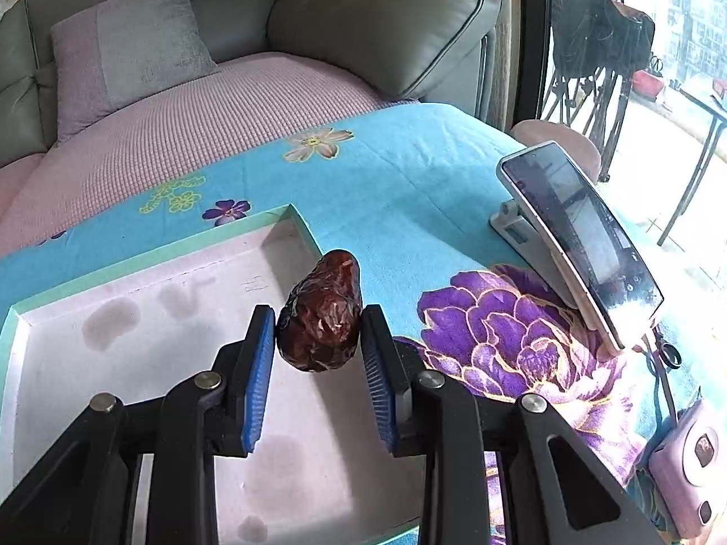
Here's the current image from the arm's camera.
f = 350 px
measured depth of the wrinkled date at pixel (x=317, y=320) (millimetres): 108
the wrinkled date at pixel (x=317, y=320) width, estimated (millimetres): 25
